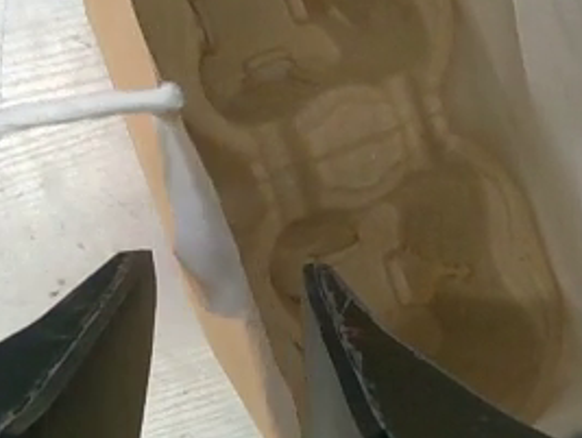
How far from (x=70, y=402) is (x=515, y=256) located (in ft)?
0.697

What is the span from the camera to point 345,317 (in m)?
0.113

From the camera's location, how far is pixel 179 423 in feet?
1.378

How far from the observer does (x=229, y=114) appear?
26.6 centimetres

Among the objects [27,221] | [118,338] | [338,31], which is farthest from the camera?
[27,221]

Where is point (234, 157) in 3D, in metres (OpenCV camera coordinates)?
(-0.017, -0.019, 0.257)

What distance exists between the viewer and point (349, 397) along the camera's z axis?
0.287 ft

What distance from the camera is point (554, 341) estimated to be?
0.276 meters

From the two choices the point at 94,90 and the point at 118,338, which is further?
the point at 94,90

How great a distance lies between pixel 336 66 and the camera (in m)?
0.292

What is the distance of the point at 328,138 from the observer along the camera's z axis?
27.3cm

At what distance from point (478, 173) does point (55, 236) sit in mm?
214

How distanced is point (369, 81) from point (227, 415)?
0.208 meters

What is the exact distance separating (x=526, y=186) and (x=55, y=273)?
0.755 feet

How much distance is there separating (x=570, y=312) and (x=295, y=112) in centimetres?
10.7

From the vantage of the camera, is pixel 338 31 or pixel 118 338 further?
pixel 338 31

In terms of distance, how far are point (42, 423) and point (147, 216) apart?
1.109ft

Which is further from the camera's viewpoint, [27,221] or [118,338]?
[27,221]

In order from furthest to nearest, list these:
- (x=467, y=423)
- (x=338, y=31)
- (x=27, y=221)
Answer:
(x=27, y=221)
(x=338, y=31)
(x=467, y=423)

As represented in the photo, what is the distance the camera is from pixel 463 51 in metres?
0.279

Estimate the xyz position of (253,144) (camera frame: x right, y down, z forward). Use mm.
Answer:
(-11, -23, 261)

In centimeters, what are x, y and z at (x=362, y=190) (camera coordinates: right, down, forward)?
(2.3, -0.9, 27.8)

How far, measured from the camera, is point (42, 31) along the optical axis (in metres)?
0.397
